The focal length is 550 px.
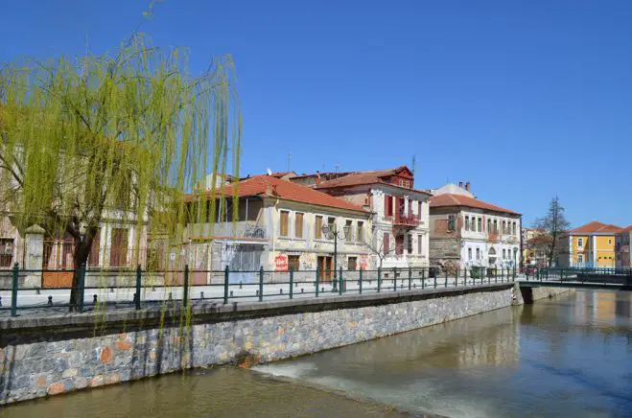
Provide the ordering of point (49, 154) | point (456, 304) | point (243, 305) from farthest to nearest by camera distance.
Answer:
1. point (456, 304)
2. point (243, 305)
3. point (49, 154)

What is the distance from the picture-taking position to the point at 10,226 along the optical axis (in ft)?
39.8

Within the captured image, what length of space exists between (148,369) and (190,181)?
493 cm

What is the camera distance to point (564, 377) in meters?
16.2

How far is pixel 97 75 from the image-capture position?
428 inches

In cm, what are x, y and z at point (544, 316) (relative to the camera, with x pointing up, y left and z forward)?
(-652, -1379, 3316)

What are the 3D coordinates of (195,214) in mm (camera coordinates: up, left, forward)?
(-112, 2572, 11680)

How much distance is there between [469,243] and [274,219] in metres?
26.5

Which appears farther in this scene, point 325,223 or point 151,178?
point 325,223

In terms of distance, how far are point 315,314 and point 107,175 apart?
30.8 feet

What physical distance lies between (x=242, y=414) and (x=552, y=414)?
691cm

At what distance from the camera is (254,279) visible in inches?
1112

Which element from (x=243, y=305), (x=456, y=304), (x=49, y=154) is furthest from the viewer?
(x=456, y=304)

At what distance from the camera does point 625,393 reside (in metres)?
14.4

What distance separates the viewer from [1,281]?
19.3 metres

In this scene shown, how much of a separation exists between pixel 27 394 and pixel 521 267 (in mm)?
58578

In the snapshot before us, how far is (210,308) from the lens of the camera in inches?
552

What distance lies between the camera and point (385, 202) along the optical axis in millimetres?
41062

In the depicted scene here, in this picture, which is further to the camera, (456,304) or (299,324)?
(456,304)

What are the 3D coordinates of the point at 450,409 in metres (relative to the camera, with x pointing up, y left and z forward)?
(-4.51, -3.01, 12.32)

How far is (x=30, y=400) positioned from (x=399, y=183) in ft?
117

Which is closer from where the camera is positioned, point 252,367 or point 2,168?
point 2,168

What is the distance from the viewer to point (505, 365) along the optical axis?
58.4 ft
